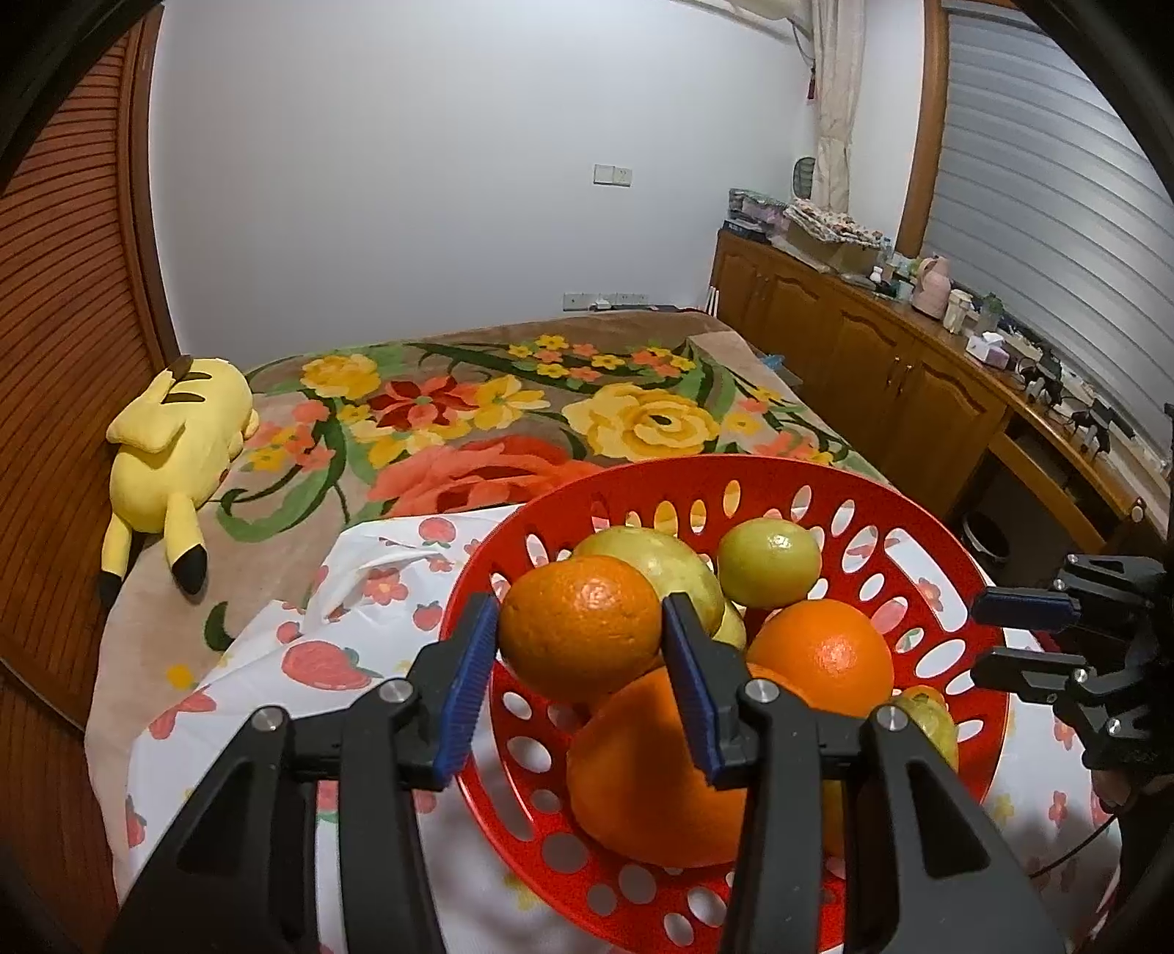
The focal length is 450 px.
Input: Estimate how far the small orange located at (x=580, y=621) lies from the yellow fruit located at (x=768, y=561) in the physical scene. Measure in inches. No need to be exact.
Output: 5 in
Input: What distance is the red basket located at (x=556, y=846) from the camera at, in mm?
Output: 104 mm
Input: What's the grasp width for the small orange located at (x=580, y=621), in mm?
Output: 41 mm
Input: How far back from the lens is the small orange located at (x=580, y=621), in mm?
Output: 100 mm
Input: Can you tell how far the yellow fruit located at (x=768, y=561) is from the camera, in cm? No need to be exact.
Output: 20 cm
